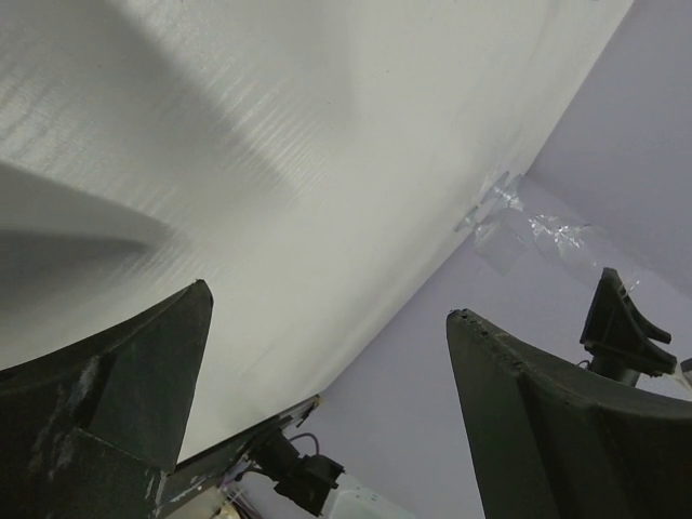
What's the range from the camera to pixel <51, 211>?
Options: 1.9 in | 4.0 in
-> 4.0 in
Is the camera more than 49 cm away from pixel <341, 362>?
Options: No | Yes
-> Yes
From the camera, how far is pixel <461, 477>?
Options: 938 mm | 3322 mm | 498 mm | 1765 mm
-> 938 mm
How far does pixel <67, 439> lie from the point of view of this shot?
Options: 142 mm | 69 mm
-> 69 mm
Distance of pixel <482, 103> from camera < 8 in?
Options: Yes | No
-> No
